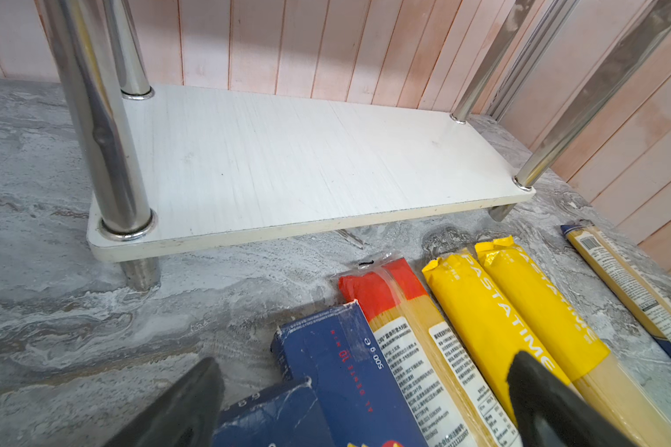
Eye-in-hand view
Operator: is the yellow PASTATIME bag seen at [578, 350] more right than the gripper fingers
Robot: yep
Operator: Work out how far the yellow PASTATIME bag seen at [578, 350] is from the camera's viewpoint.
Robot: The depth is 0.310 m.
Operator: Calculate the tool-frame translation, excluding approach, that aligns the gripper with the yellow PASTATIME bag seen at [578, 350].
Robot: Go 0.229 m right and 0.182 m down.
